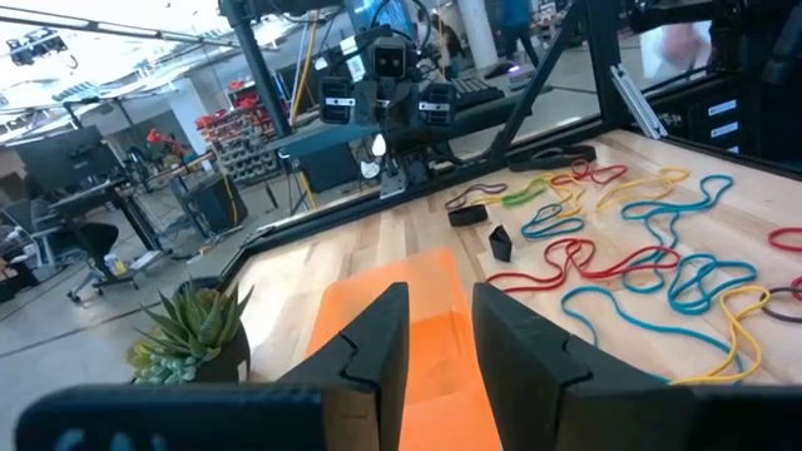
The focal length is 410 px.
Q: To reach the potted plant at (193, 350), which way would the orange bin at (449, 424) need to slide across the image, right or left?
A: Left.
Q: is the orange bin at (449, 424) closer to the camera than the potted plant at (193, 350) or farther? one word please
A: Closer.
